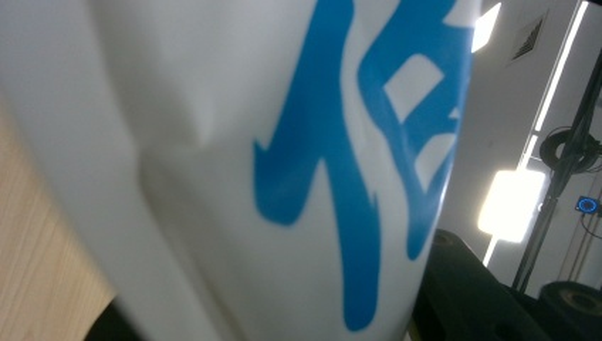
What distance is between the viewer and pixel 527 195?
6.728 ft

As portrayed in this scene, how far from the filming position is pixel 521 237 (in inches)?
80.34

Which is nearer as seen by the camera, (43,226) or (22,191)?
(22,191)

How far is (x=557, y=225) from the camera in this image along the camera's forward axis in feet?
5.997

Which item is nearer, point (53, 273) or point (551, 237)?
point (53, 273)

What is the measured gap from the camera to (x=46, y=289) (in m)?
0.195

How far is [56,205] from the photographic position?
0.181 m

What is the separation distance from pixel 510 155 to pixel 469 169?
329 millimetres

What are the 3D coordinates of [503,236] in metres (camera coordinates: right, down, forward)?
(1.422, 0.464, 2.149)

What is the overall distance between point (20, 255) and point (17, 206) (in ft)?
0.102

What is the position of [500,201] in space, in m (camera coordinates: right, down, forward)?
(1.434, 0.219, 2.199)

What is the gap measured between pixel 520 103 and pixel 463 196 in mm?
799

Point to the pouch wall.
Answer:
(234, 171)

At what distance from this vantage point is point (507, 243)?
2115 millimetres

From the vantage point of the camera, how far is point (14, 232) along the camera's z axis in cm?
15.9

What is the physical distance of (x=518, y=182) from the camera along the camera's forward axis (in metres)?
2.105

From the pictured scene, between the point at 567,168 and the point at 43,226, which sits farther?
the point at 567,168

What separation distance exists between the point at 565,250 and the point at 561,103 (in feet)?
3.109
